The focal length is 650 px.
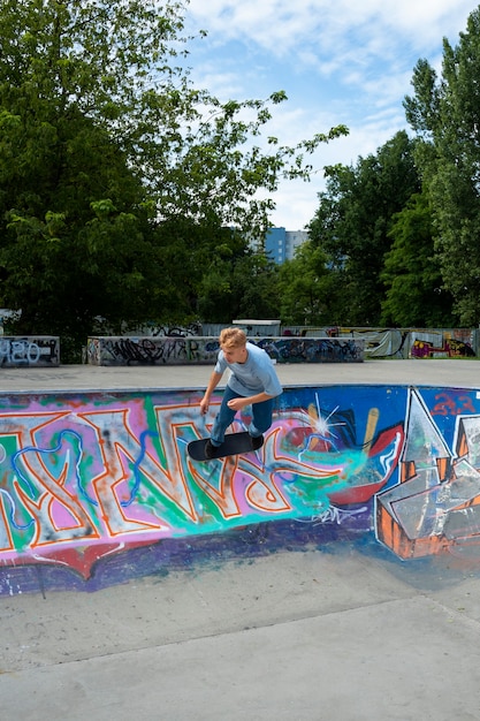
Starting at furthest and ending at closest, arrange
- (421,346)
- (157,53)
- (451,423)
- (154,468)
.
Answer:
(421,346), (157,53), (451,423), (154,468)

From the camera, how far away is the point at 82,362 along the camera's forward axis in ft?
81.1

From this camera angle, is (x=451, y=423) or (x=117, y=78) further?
(x=117, y=78)

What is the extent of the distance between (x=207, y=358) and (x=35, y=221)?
292 inches

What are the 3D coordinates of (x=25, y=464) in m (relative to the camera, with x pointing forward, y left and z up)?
(4.64, 1.52, -0.74)

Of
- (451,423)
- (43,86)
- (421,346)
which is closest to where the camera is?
(451,423)

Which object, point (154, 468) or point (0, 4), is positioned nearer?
point (154, 468)

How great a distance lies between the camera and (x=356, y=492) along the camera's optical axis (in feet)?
19.0

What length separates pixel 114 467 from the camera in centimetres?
496

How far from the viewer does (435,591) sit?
14.7 feet

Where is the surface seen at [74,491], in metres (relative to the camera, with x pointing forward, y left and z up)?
(4.73, 1.20, -0.95)

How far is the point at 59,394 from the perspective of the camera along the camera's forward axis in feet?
16.1

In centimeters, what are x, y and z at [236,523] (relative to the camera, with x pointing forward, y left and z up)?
(511, 3, -127)

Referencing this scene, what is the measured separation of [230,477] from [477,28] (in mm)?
38196

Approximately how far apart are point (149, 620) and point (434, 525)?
9.08 ft

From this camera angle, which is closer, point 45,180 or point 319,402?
point 319,402

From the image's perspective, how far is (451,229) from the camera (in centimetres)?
3584

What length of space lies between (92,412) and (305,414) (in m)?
1.94

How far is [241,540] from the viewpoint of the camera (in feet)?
16.3

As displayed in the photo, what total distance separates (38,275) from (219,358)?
1867cm

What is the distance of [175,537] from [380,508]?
1902 mm

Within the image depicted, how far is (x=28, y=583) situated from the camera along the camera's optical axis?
4117 mm

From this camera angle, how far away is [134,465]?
5.05 m
